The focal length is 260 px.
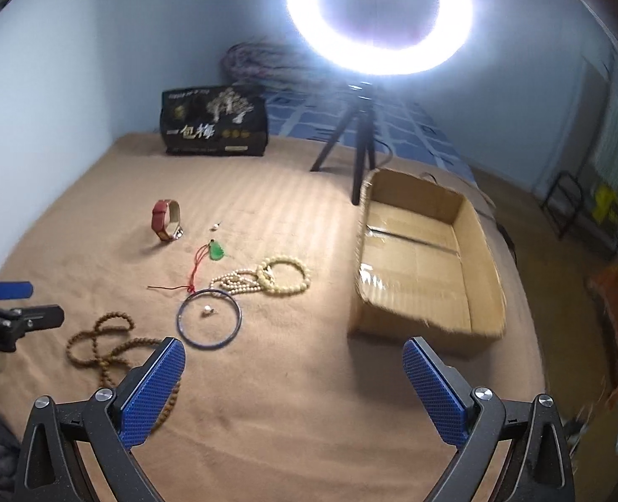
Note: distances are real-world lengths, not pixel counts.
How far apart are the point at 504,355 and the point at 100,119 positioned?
970 mm

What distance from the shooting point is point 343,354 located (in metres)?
0.240

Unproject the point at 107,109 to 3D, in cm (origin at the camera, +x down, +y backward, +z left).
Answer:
(-40.3, -46.5, 54.1)

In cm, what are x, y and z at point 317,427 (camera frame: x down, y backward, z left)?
(15.4, -18.8, -1.0)

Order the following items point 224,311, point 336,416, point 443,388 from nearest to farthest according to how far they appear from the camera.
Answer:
point 443,388 < point 336,416 < point 224,311

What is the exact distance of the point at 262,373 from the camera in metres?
0.219

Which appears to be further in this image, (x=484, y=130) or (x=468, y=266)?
(x=484, y=130)

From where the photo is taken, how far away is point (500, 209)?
1.163 m

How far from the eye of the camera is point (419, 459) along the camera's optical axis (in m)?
0.164

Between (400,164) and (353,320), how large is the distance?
43.9cm

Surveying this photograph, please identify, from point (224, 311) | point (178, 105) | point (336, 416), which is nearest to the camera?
point (336, 416)

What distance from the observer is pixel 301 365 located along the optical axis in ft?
0.748

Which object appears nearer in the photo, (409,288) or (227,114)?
(409,288)

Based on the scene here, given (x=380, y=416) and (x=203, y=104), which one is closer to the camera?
(x=380, y=416)

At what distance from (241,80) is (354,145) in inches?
29.41

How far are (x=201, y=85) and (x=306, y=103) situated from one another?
45.9 centimetres

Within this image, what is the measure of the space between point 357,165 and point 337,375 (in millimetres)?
320

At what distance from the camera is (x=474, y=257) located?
1.006ft

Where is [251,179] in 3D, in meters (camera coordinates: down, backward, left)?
(-0.130, -0.444, 0.103)

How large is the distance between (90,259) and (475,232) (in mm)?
570

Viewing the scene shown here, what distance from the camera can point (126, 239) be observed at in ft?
1.045

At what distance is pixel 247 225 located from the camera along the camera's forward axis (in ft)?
1.171

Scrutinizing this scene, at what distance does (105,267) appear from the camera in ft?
0.916
